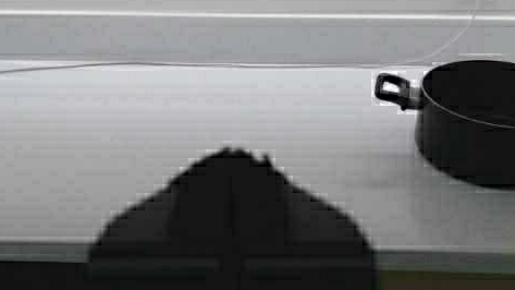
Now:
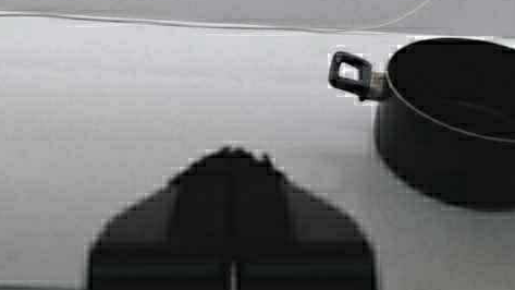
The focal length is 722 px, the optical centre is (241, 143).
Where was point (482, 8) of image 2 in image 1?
[505, 41]
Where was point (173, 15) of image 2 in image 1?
[240, 60]
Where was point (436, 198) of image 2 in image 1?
[469, 183]
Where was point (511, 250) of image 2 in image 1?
out of view
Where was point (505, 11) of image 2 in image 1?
out of view
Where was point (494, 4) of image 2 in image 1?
out of view
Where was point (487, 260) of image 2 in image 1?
[512, 224]
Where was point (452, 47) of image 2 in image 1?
[477, 67]
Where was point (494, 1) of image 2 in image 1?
out of view
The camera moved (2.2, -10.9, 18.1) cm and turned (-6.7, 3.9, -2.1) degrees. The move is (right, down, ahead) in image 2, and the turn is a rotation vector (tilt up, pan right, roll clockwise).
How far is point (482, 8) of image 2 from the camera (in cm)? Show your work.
Same point in image 1: (505, 41)
Lens distortion: small
With the camera's turn undone = (505, 41) rotated by (6.7, -3.9, 2.1) degrees = (461, -35)
Shift in y = -35 − 8 = -43 px
Pixels from centre = -35 − 143 = -178 px
Depth = (focal length × move down − pixels from centre × move ahead) / shift = (722 × (-10.9) − (-178) × 18.1) / (-43) = (-7869.8 − (-3221.8)) / (-43) = -4648 / (-43) = 108.1 cm
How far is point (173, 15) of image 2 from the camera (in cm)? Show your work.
Same point in image 1: (240, 60)
Lens distortion: small
With the camera's turn undone = (240, 60) rotated by (6.7, -3.9, 2.1) degrees = (195, -28)
Shift in y = -28 − 15 = -43 px
Pixels from centre = -28 − 143 = -171 px
Depth = (focal length × move down − pixels from centre × move ahead) / shift = (722 × (-10.9) − (-171) × 18.1) / (-43) = (-7869.8 − (-3095.1)) / (-43) = -4774.7 / (-43) = 111.0 cm
